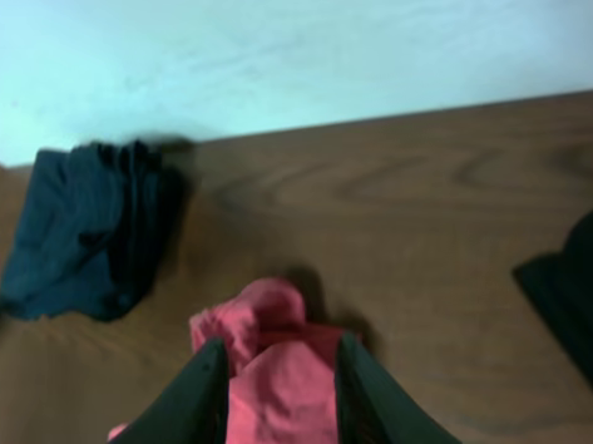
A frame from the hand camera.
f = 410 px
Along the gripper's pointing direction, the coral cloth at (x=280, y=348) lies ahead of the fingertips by 22 centimetres.
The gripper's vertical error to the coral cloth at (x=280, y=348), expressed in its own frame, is 20 centimetres down.
